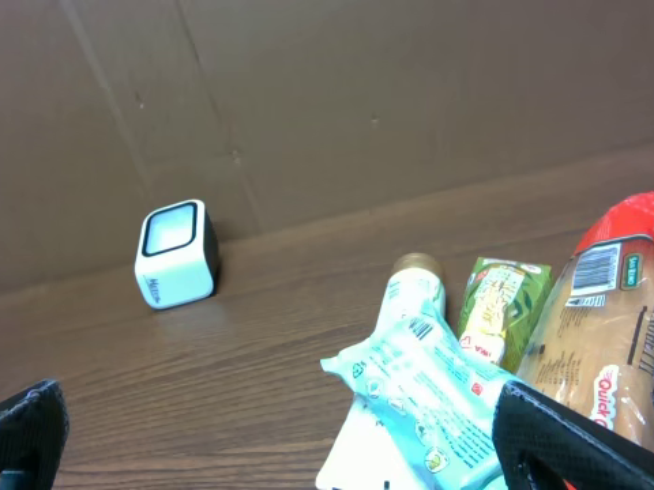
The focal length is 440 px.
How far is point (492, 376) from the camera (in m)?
0.228
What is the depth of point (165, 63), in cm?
56.8
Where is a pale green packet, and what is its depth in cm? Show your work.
Position in the image: (428, 387)
Endpoints: (394, 440), (484, 361)
Apparent span = sqrt((484 - 394)^2 + (440 - 361)^2) = 120 px
True span ≈ 6.6 cm
Depth = focal length * true span / apparent span = 440 * 6.6 / 120 = 24.2 cm
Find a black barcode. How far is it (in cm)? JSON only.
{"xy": [596, 276], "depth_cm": 29.1}
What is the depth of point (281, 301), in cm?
47.6
